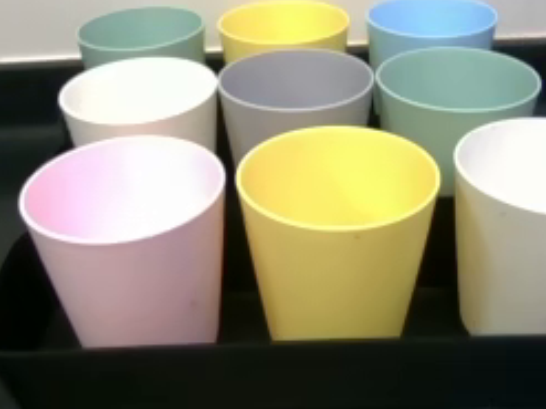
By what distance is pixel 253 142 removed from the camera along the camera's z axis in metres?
0.335

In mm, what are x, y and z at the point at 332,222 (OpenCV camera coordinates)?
(26, 8, 308)

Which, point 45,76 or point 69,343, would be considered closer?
point 69,343

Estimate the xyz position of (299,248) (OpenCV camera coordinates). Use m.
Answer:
(0.009, 0.015, 0.246)

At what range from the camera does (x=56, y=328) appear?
333 millimetres

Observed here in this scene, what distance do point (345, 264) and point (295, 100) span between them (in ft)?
0.478

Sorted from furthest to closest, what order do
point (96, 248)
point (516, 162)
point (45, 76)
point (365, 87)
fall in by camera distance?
point (45, 76)
point (365, 87)
point (516, 162)
point (96, 248)

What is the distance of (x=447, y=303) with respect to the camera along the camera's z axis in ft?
1.077

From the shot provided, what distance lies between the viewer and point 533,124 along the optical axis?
0.935ft

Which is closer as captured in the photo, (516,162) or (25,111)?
(516,162)

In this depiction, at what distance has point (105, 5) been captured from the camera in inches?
18.58

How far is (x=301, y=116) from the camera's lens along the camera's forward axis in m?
0.315

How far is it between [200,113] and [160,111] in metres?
0.040

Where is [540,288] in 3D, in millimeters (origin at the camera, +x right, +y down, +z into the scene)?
(96, 30, 255)

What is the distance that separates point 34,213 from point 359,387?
140mm

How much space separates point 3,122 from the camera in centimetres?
50.5

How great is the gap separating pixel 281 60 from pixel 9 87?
0.222m

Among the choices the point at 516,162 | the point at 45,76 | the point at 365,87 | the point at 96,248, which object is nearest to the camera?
the point at 96,248

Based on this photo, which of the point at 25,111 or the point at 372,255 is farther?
the point at 25,111

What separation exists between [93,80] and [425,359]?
0.221 m

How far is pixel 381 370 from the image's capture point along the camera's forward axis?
0.875 ft

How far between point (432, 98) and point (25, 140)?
0.288 meters

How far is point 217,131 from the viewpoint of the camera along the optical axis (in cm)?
36.2
